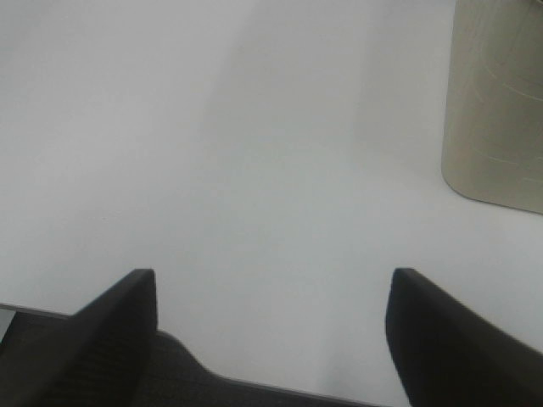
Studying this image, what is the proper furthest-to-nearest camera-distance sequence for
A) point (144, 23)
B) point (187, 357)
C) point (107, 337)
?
point (144, 23) → point (187, 357) → point (107, 337)

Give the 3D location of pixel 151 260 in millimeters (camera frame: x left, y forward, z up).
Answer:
(103, 364, -62)

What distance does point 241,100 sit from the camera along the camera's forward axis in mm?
464

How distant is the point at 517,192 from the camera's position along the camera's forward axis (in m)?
0.364

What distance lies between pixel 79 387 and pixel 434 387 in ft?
0.235

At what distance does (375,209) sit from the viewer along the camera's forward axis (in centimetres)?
38.6

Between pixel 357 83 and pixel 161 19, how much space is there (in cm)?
26.4

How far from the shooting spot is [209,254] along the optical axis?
0.366m

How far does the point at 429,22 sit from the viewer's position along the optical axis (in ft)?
1.729

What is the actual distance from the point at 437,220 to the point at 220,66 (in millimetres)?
291

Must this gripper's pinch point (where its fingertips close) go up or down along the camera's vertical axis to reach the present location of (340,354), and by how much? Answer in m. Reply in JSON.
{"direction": "down", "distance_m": 0.092}

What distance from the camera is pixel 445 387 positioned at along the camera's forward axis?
0.289ft

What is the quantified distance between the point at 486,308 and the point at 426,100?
224mm

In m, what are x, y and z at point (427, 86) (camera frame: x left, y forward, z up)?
(-0.171, 0.469, 0.113)

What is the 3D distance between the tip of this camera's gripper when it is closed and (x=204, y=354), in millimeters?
228

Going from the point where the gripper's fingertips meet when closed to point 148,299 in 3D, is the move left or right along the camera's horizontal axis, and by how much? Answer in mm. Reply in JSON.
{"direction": "left", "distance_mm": 32}

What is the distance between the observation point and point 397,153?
1.380ft

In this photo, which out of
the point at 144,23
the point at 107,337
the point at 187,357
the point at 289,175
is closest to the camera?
the point at 107,337

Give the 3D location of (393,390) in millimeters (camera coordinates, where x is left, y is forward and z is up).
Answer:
(-87, 305, -144)

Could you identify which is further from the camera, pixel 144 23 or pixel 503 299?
pixel 144 23

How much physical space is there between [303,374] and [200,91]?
31.0cm

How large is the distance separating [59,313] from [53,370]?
310 mm

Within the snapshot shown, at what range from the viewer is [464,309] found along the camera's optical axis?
0.300 ft

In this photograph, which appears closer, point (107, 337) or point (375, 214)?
point (107, 337)

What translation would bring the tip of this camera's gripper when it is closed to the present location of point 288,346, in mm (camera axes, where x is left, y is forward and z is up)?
(-13, 203, -88)

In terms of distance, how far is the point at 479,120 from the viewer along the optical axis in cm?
32.2

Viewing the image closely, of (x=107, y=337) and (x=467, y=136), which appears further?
(x=467, y=136)
